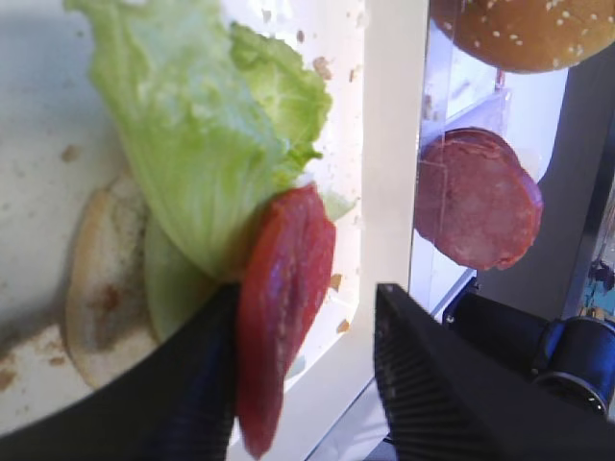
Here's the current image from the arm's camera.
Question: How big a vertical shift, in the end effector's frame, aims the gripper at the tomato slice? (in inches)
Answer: up by 0.5 inches

